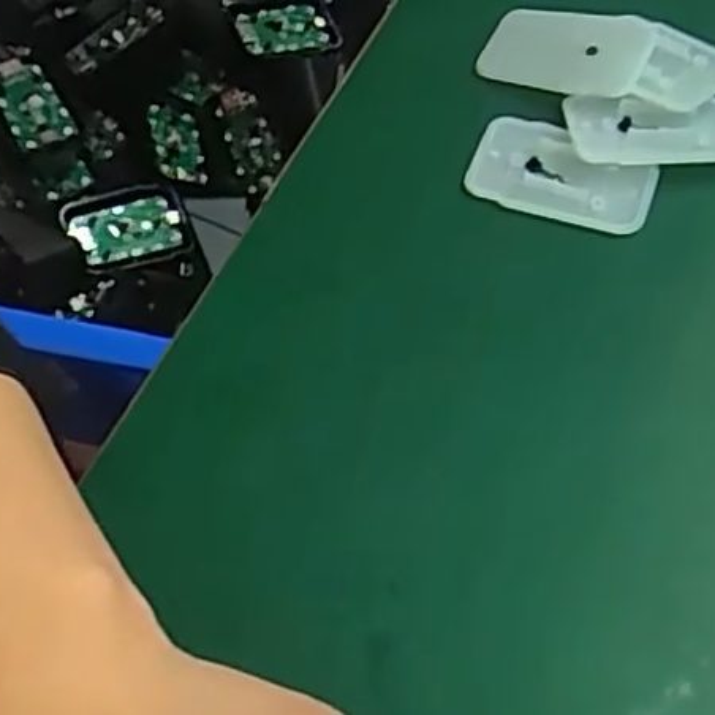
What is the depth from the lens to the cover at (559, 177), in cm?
35.6
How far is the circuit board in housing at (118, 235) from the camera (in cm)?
55.5
